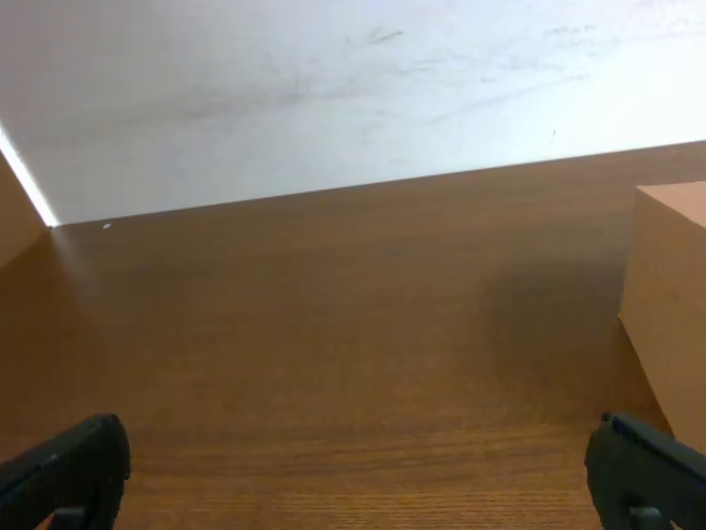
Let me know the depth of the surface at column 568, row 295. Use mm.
367 mm
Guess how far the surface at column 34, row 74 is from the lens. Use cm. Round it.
60 cm
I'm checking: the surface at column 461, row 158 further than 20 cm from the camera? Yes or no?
yes
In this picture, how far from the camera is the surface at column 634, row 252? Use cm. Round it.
29 cm
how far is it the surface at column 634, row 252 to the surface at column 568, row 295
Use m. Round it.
0.08 m
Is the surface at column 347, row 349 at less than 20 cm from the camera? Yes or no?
no
